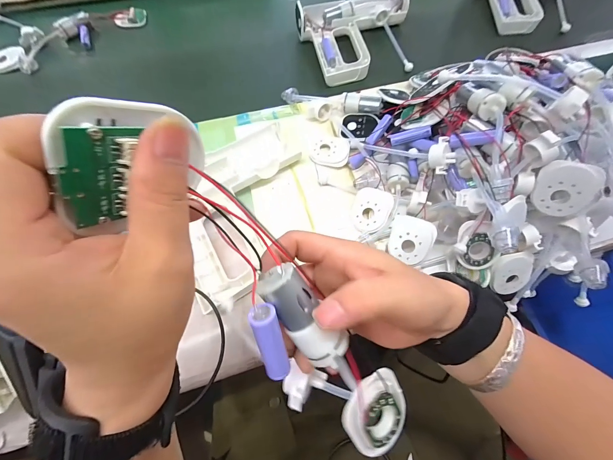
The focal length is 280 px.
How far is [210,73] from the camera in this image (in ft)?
1.859

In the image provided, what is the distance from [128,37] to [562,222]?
0.750m

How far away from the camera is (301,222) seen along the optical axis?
0.368 m

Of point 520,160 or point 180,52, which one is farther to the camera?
point 180,52

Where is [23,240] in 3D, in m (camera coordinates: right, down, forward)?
(-0.077, 0.003, 0.078)

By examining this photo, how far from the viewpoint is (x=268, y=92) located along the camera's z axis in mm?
586

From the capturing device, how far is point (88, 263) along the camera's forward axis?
89mm

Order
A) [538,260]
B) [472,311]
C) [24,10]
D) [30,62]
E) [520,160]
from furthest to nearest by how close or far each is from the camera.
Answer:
1. [24,10]
2. [30,62]
3. [538,260]
4. [520,160]
5. [472,311]

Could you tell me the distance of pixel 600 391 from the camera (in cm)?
19.7

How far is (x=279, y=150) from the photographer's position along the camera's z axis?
0.384 m

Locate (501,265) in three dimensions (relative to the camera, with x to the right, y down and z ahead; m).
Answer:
(0.225, 0.040, 0.327)

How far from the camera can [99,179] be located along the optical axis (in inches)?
3.79

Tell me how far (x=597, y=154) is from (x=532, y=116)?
0.070m

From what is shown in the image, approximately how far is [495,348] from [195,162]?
0.697 ft

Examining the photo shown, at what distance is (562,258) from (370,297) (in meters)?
0.334

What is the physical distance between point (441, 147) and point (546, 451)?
0.275 m

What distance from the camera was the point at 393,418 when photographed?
20.9 cm

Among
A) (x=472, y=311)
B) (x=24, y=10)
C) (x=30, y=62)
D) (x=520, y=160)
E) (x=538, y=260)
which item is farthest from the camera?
(x=24, y=10)

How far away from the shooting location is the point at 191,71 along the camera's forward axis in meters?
0.557

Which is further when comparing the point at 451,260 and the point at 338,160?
the point at 338,160

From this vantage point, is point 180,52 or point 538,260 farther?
point 180,52

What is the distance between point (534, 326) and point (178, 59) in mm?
888

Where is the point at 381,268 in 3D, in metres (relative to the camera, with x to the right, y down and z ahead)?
(0.042, 0.021, 0.159)
